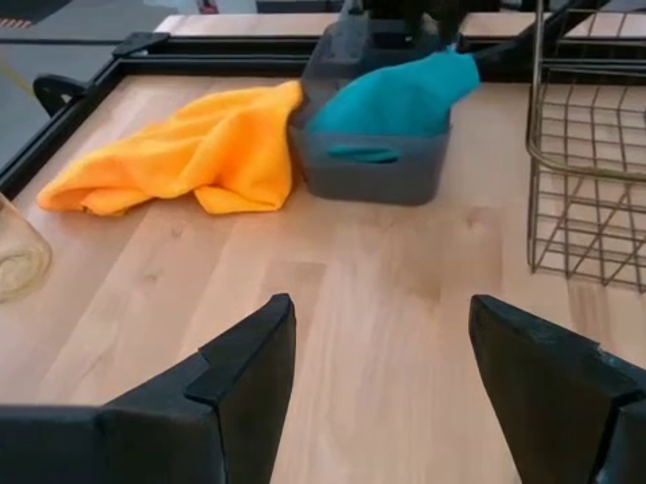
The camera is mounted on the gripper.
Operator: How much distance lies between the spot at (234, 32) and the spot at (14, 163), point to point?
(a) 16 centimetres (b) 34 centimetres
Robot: (b) 34 centimetres
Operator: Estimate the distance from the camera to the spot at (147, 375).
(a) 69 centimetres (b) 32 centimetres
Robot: (b) 32 centimetres
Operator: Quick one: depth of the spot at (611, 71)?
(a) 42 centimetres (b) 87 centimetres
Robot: (a) 42 centimetres
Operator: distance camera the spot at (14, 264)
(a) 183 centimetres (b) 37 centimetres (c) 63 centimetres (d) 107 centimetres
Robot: (b) 37 centimetres
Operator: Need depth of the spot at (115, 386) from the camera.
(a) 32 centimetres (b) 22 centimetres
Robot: (a) 32 centimetres
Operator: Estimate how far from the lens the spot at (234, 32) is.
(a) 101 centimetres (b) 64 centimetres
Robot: (b) 64 centimetres
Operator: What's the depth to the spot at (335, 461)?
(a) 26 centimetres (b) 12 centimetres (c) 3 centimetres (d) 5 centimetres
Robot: (a) 26 centimetres
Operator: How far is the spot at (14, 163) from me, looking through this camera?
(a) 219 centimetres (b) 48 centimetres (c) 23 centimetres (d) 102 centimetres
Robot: (b) 48 centimetres
